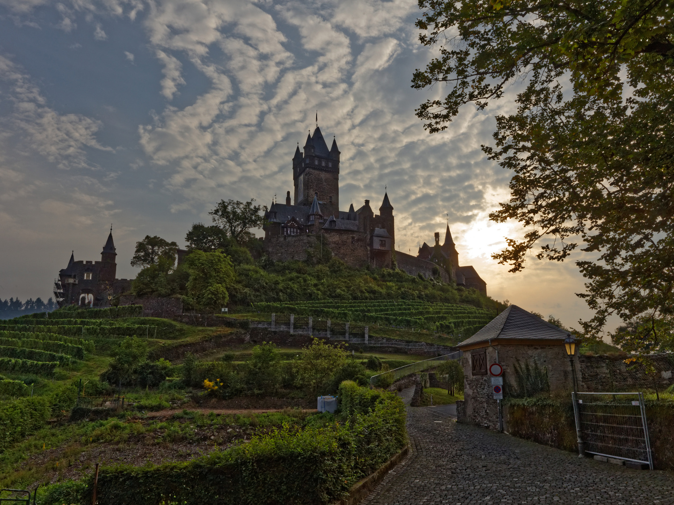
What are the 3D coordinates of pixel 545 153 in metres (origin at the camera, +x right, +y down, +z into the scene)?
(3.89, -1.85, 8.75)

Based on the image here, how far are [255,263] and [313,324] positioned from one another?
23666 mm

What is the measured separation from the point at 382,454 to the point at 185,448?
6688 millimetres

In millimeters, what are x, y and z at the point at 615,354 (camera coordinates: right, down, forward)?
(9971, 3656, 16818)

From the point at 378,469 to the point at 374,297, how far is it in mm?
46418

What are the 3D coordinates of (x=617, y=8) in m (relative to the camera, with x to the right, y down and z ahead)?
(3.19, -2.77, 5.33)

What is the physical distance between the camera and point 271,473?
725 cm

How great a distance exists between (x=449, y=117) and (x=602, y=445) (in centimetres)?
806

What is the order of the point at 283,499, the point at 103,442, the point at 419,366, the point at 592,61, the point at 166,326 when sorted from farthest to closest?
1. the point at 166,326
2. the point at 419,366
3. the point at 103,442
4. the point at 283,499
5. the point at 592,61

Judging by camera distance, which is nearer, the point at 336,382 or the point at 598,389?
the point at 598,389

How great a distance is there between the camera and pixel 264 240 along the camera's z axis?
216 feet

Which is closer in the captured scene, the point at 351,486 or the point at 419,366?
the point at 351,486

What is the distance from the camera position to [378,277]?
209 feet

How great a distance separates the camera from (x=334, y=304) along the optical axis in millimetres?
48499

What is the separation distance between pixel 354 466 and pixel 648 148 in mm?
7388

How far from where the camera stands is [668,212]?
23.3 ft

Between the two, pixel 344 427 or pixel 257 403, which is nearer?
pixel 344 427

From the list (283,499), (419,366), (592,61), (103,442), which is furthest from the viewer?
(419,366)

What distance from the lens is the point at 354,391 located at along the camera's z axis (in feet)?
51.7

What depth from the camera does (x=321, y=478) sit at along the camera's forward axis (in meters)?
7.32

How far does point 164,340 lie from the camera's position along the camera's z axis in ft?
108

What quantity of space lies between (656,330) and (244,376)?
698 inches

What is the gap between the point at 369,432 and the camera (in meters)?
10.1
